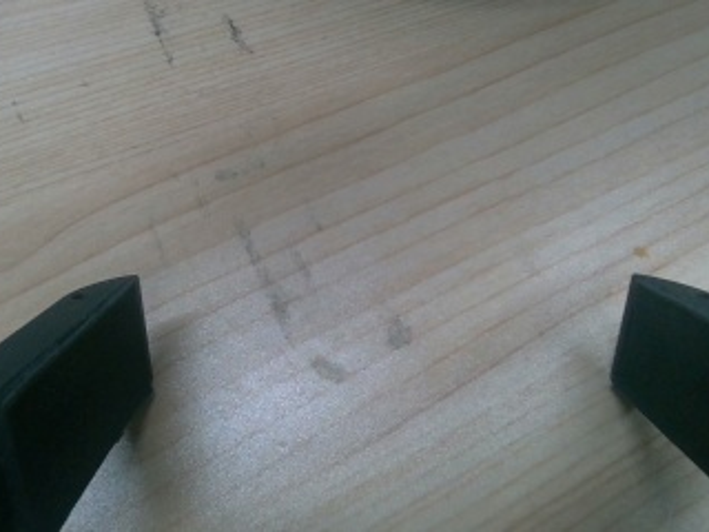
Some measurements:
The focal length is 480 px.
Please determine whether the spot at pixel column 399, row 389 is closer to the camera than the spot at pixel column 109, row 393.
no
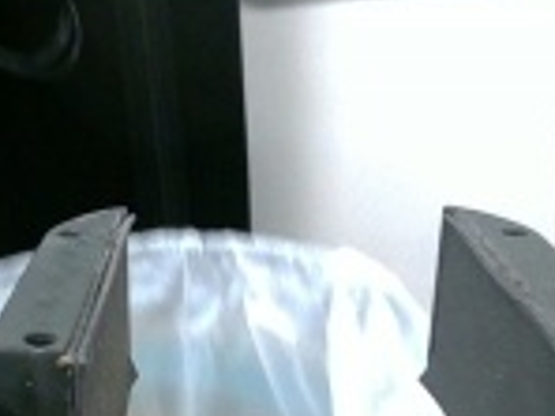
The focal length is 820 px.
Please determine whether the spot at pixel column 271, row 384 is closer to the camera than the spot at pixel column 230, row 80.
yes
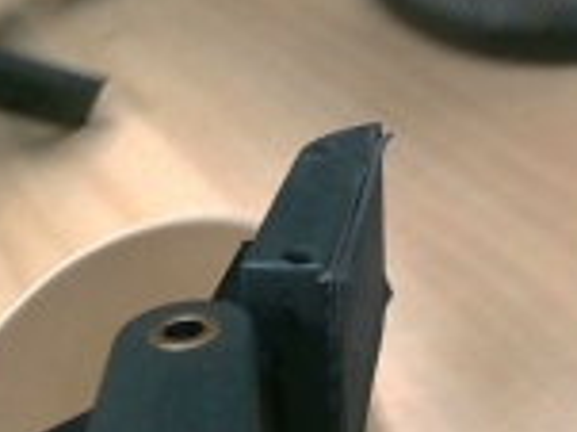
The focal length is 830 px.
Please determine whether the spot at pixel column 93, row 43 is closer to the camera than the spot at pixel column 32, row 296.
no
